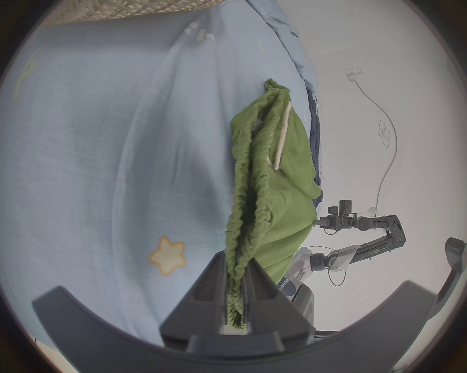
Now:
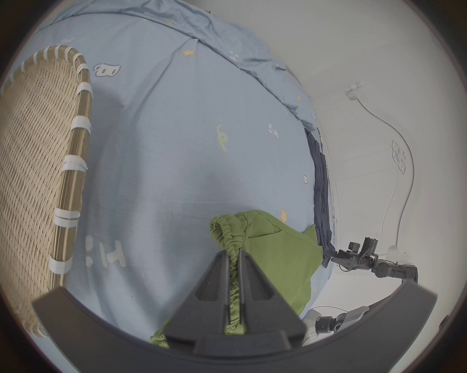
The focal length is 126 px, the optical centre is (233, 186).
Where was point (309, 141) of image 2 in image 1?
[309, 98]
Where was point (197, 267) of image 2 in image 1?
[250, 95]
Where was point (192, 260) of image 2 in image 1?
[247, 88]
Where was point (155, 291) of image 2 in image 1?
[222, 86]
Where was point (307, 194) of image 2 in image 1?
[306, 129]
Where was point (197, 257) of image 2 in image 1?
[250, 89]
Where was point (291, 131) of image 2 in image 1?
[297, 79]
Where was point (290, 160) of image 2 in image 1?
[296, 95]
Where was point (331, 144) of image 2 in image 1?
[325, 113]
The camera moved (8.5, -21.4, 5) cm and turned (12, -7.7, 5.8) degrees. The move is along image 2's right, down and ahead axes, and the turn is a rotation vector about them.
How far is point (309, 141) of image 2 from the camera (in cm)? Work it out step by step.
Match in image 1: (309, 98)
Lens distortion: too large to triangulate
Estimated depth ≈ 58.4 cm
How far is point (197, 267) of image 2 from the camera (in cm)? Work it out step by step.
Match in image 1: (250, 95)
Lens distortion: too large to triangulate
Estimated depth ≈ 14.4 cm
